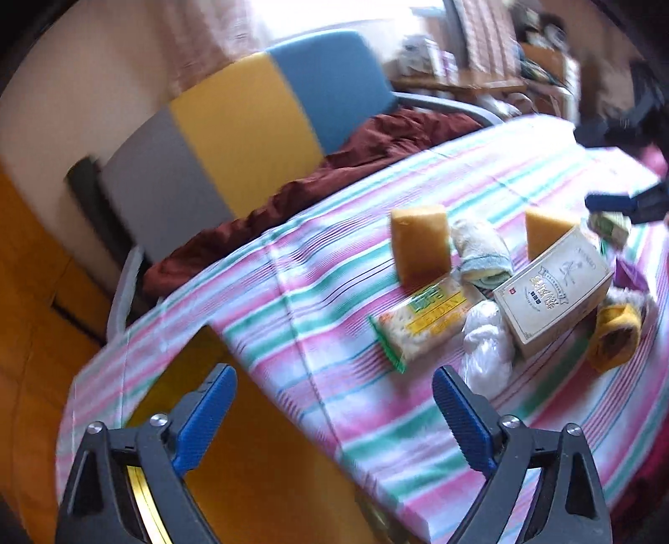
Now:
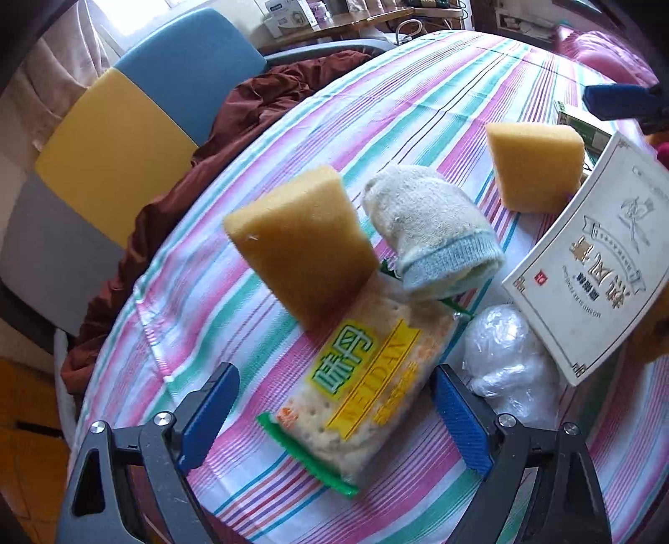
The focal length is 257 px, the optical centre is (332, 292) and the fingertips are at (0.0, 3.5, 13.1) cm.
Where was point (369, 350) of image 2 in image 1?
[440, 298]
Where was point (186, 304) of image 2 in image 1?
[317, 253]
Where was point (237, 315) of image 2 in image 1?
[359, 268]
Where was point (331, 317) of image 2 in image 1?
[416, 282]
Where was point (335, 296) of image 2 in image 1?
[422, 271]
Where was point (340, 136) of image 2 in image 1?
[446, 188]
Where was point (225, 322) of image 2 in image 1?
[348, 270]
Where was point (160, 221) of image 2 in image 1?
[301, 196]
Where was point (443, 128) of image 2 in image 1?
[509, 203]
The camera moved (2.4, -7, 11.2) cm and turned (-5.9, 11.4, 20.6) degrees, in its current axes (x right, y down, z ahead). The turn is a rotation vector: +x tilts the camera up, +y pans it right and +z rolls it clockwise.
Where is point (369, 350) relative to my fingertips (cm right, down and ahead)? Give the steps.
In image 1: (440, 298)
Lens distortion: small
Corrected for the turn = (440, 298) rotated by (5.9, -11.4, -20.6) degrees = (376, 245)
Parallax in y = 245 - 350 = -105 px
Pixels from centre = 245 - 292 = -47 px
Depth = (focal length × move down - pixels from centre × move ahead) / parallax = (257 × (-7) - (-47) × 11.2) / (-105) = (-1799 - (-526.4)) / (-105) = -1272.6 / (-105) = 12.1 cm
Right of the camera = (x - centre x) × depth / focal length = (369 - 332) × 12.1 / 257 = 1.7 cm
Down from the camera = (y - centre y) × depth / focal length = (350 - 292) × 12.1 / 257 = 2.7 cm
Offset = (right, down, depth) - fingertips = (1.7, 2.7, 12.1) - (0.0, 3.5, 13.1) = (1.7, -0.8, -1.0) cm
Between the fingers? yes
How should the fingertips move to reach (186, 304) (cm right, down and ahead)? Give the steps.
In image 1: (317, 253)
Lens distortion: significant, but it mostly cancels in the depth
Corrected for the turn = (317, 253) rotated by (5.9, -11.4, -20.6) degrees = (246, 242)
Parallax in y = 242 - 304 = -62 px
Pixels from centre = 242 - 292 = -50 px
Depth = (focal length × move down - pixels from centre × move ahead) / parallax = (257 × (-7) - (-50) × 11.2) / (-62) = (-1799 - (-560)) / (-62) = -1239 / (-62) = 20.0 cm
Right of the camera ≈ -12.9 cm
Down from the camera ≈ 1.0 cm
Offset = (right, down, depth) - fingertips = (-12.9, 1.0, 20.0) - (0.0, 3.5, 13.1) = (-12.9, -2.5, 6.9) cm
Between the fingers? no
